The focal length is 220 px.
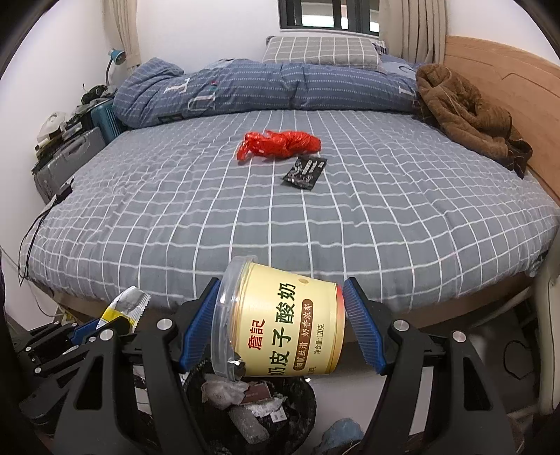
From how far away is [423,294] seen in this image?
24.3cm

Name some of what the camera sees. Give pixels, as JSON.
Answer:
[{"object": "wooden headboard", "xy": [508, 77]}]

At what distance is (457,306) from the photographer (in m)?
0.34

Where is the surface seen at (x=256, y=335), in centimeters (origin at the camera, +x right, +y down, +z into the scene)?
(-1.4, 5.2, 9.5)

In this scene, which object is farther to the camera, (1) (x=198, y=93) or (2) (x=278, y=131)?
(1) (x=198, y=93)

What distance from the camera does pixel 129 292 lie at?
153 mm

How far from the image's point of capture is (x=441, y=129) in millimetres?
677

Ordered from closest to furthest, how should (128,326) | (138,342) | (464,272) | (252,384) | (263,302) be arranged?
1. (138,342)
2. (263,302)
3. (128,326)
4. (464,272)
5. (252,384)

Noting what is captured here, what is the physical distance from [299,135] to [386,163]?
207mm

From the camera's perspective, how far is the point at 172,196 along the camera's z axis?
1.244 ft

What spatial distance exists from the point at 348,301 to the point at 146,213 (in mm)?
376

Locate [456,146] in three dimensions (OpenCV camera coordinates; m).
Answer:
(0.605, -0.287, 0.541)

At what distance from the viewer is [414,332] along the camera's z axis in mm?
65

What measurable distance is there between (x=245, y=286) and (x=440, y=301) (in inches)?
11.91

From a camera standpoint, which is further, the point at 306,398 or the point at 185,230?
the point at 306,398

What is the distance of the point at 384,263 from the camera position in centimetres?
25.6

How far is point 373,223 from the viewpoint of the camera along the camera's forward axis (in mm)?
295

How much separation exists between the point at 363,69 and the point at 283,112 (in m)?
0.46
